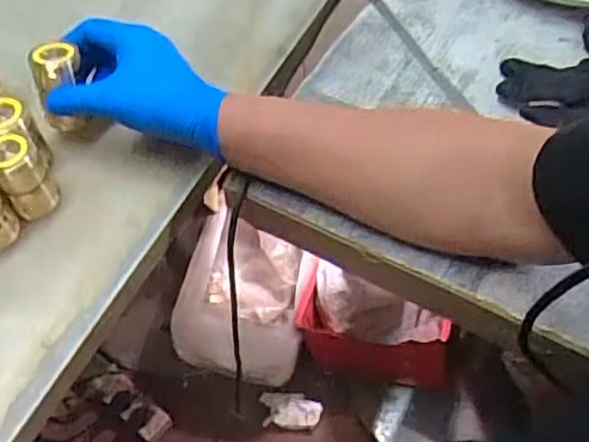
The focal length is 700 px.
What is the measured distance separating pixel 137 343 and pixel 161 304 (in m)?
0.09

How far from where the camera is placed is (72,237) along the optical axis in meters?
0.55

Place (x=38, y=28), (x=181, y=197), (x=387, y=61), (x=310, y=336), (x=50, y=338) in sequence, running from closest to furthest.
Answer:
(x=50, y=338) → (x=181, y=197) → (x=387, y=61) → (x=38, y=28) → (x=310, y=336)

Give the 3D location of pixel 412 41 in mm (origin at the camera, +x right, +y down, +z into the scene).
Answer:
(107, -163, 635)

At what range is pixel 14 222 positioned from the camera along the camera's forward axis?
1.775ft

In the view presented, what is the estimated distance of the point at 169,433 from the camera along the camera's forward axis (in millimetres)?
1205

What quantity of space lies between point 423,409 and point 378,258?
718 millimetres

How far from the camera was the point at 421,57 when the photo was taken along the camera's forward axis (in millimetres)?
625

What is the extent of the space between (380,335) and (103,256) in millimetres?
673

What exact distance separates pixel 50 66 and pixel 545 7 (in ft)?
1.44

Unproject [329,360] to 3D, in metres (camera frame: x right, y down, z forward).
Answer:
(0.059, 0.235, 1.192)

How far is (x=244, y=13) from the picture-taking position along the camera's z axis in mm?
678

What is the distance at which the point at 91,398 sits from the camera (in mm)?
1229

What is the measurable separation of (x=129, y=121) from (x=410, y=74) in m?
0.25

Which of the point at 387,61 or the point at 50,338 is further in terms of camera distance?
the point at 387,61

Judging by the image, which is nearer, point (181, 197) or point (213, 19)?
point (181, 197)

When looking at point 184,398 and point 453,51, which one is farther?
point 184,398

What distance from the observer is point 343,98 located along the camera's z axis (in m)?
0.61

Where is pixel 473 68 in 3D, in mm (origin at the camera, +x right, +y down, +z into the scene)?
(157, -134, 615)

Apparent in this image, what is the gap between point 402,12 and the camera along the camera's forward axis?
0.66 metres

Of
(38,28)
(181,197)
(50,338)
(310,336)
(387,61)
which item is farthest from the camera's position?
(310,336)

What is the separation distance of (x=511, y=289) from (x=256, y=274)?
2.639 ft

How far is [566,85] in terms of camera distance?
1.849 ft
